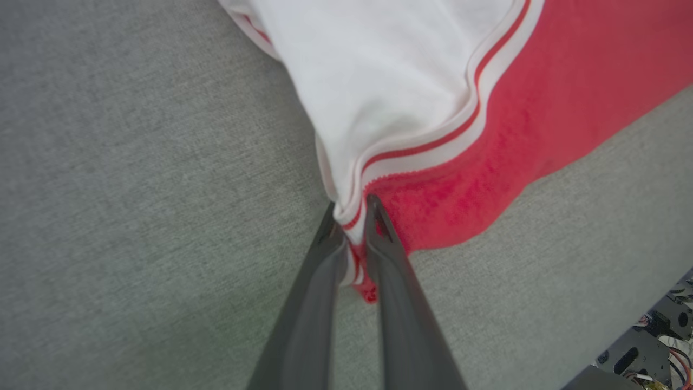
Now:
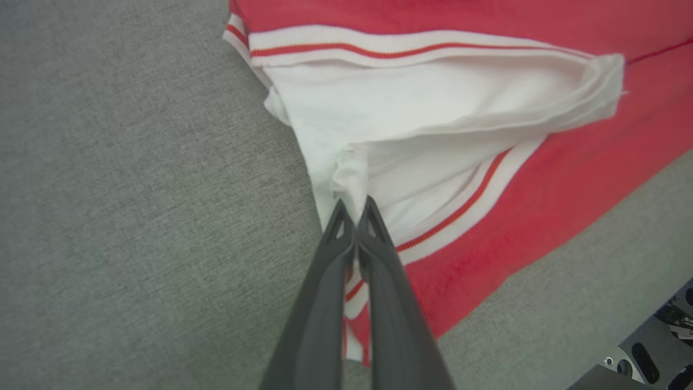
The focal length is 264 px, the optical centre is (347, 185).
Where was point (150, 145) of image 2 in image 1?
[144, 172]
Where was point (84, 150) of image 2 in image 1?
[57, 175]
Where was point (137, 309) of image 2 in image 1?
[141, 361]
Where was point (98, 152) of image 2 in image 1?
[76, 179]
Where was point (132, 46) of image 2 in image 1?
[111, 39]
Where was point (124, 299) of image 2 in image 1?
[125, 352]
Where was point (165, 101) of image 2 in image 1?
[160, 116]
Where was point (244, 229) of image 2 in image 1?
[262, 272]
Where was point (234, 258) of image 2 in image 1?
[251, 304]
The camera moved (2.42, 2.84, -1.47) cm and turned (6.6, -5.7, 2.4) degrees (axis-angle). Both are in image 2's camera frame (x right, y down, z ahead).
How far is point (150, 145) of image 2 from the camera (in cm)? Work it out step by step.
Same point in image 1: (144, 172)
Lens distortion: small
Without the rotation = (144, 172) rotated by (-6.6, 5.7, -2.4) degrees = (183, 210)
Shift in y = 210 - 145 = 65 px
Pixels from centre = 210 - 185 = 25 px
Depth = (focal length * move down - pixels from centre * move ahead) / shift = (264 * 2.84 - 25 * (-1.47)) / 65 = (749.76 - (-36.75)) / 65 = 786.51 / 65 = 12.1 cm
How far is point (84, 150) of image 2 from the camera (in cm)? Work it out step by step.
Same point in image 1: (57, 175)
Lens distortion: too large to triangulate
Depth by eye: about 11.7 cm
